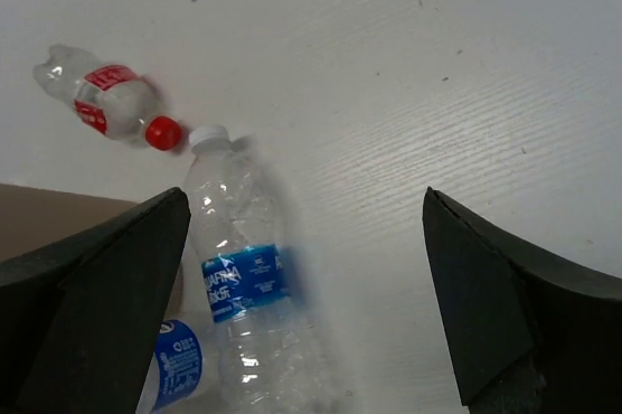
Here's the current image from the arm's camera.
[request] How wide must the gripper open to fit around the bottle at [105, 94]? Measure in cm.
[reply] ~6.4 cm
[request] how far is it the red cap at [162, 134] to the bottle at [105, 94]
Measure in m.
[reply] ~0.062 m
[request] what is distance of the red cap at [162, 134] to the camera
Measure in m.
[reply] ~0.392 m
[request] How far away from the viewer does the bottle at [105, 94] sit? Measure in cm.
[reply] ~38.9 cm
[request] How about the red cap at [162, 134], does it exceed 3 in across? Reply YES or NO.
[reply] NO
